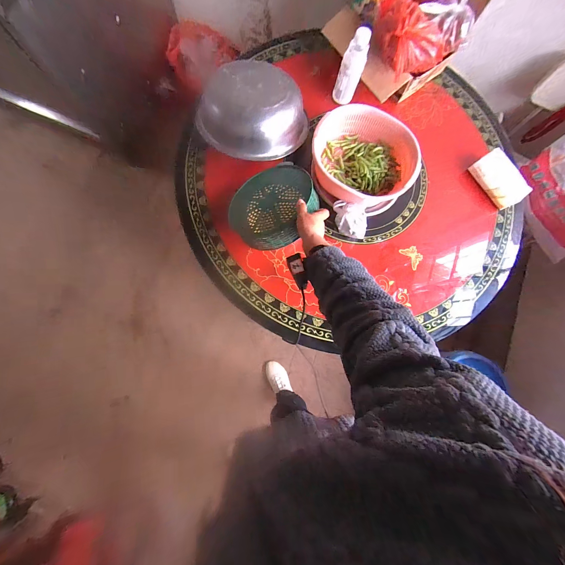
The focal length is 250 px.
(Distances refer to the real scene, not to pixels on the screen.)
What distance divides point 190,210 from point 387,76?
0.708 metres

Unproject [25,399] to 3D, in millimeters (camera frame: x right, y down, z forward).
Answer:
(-1235, 563, 1204)

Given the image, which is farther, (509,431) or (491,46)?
(491,46)

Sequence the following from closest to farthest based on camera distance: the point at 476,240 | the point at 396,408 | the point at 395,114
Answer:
the point at 396,408, the point at 395,114, the point at 476,240

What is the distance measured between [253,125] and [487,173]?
0.730m

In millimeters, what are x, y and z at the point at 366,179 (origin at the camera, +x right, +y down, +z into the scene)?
(255, -313, 759)

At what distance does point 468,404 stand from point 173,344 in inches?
50.62

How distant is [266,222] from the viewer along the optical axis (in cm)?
63.2

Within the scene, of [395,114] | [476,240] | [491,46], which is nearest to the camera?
[395,114]

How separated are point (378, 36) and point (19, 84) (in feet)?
5.162

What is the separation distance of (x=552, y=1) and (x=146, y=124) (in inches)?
68.30

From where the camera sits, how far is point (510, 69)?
0.985m

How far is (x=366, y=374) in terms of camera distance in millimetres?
264

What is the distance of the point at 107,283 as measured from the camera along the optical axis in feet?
4.364

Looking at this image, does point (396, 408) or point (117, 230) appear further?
point (117, 230)

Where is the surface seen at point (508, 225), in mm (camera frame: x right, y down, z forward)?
(732, -185, 814)

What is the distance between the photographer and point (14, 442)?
1132 mm

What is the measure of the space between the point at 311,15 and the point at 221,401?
178.5 cm

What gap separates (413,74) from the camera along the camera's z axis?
75.9cm

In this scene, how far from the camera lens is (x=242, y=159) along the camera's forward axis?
0.713m

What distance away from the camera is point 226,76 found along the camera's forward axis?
663mm

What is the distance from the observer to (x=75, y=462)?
48.73 inches

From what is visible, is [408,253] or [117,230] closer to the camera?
[408,253]
